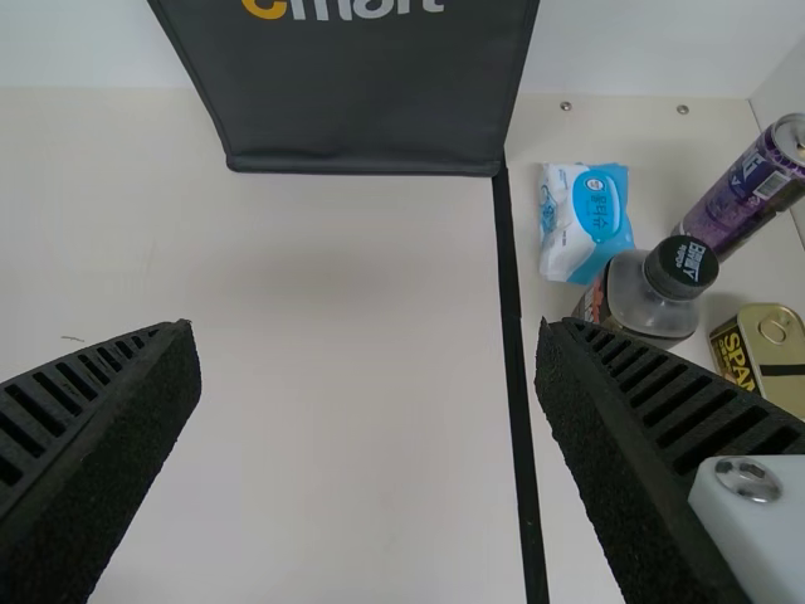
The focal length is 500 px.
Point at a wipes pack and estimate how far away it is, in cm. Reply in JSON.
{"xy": [588, 219], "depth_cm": 45.9}
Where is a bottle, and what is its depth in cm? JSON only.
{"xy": [644, 295], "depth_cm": 33.5}
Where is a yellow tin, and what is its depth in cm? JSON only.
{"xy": [761, 352], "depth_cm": 41.8}
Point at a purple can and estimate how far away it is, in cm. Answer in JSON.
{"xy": [751, 189], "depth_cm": 40.6}
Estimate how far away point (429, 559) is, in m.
0.386
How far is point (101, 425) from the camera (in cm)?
7.6
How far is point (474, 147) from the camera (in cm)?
51.9
